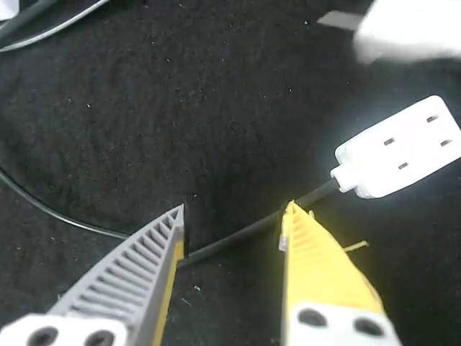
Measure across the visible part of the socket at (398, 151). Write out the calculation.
True size ≈ 5.6 cm
Opposite edges: (339, 183), (455, 121)
Size in pixels = √((455 − 339)² + (183 − 121)²) = 132 px
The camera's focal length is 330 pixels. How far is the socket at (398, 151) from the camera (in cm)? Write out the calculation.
Distance from the camera = focal length × true size ÷ size in pixels = 330 × 5.6 ÷ 132 = 14.0 cm
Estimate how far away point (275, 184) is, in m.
0.155
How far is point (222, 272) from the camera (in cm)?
14.9
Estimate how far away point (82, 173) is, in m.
0.155
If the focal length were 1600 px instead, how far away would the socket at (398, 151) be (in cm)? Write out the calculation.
Distance from the camera = focal length × true size ÷ size in pixels = 1600 × 5.6 ÷ 132 = 67.9 cm
